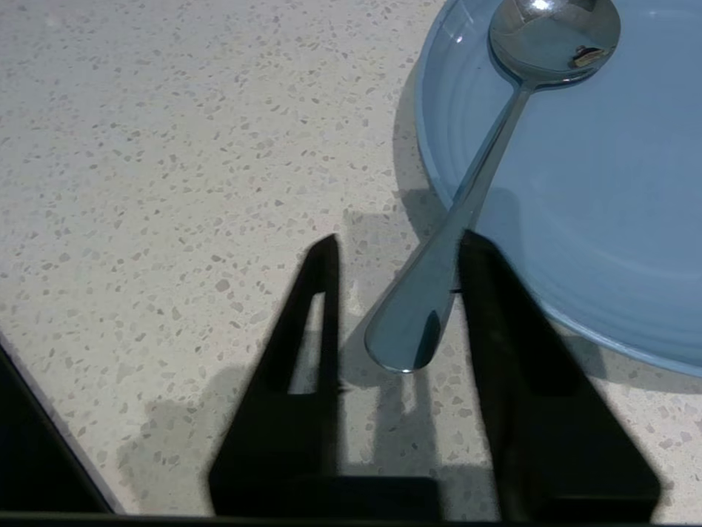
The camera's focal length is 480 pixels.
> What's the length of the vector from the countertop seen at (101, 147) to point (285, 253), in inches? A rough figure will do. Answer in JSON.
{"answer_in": 4}
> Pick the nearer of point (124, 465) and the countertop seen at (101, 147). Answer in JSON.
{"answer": "point (124, 465)"}
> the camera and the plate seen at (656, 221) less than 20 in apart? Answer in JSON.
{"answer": true}
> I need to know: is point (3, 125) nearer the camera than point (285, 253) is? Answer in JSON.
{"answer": false}
